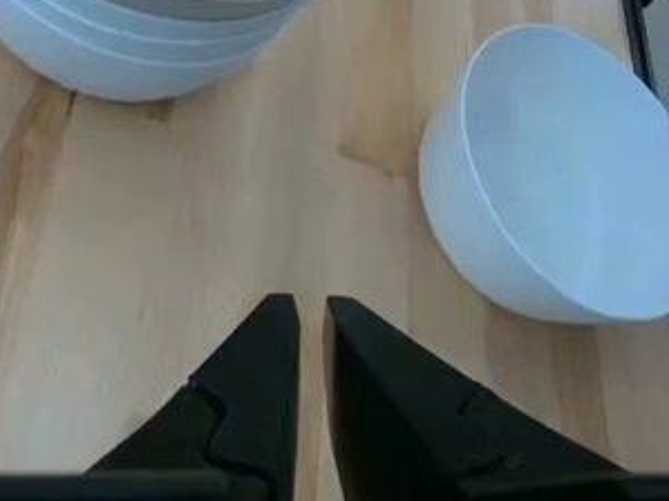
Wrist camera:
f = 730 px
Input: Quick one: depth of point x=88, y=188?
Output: ~29.3 centimeters
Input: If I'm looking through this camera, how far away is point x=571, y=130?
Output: ~43.6 centimeters
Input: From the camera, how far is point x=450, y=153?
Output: ~34.6 centimeters
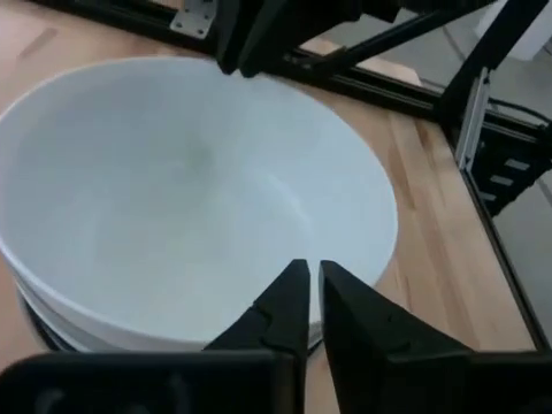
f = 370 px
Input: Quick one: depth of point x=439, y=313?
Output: ~35.4 centimeters
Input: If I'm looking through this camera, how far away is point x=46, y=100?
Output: ~16.4 centimeters
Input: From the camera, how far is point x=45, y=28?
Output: ~46.7 centimeters
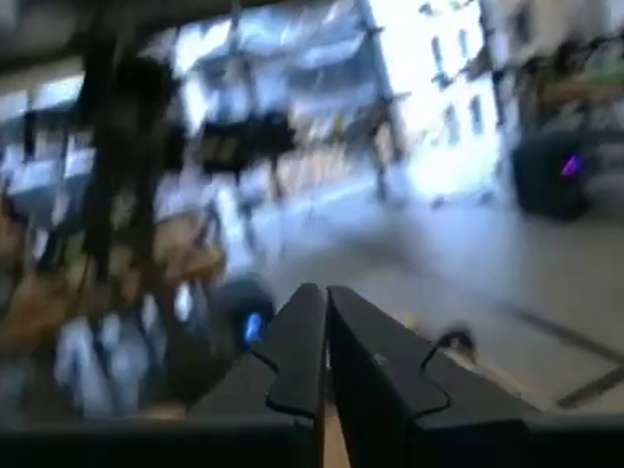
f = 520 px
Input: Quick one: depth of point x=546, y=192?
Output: ~364.0 centimeters
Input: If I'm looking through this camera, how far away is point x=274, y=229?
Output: ~469.4 centimeters
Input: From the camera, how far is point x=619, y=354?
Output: ~209.5 centimeters
